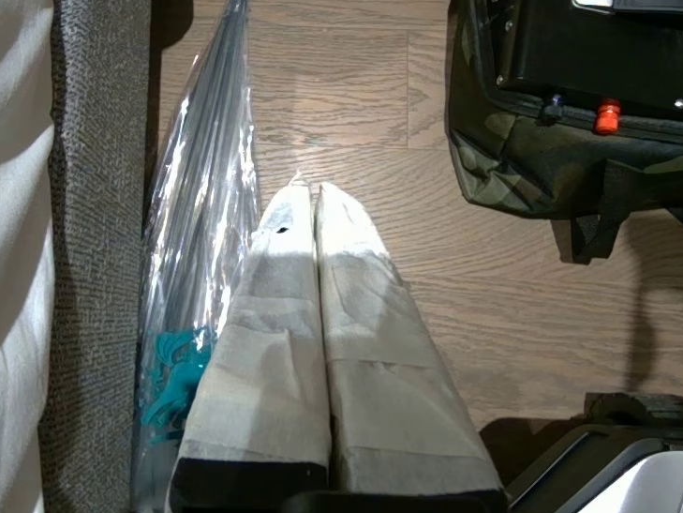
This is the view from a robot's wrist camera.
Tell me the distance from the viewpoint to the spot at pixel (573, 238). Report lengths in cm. ~66.2 centimetres
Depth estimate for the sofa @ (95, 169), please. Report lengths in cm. ~35.3 centimetres
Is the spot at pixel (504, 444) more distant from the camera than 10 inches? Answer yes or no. Yes
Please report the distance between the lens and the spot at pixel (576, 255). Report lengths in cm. ~65.8 centimetres
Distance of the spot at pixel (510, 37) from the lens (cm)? ~53.5 centimetres
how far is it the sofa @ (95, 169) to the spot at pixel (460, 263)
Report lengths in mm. ~408 millimetres
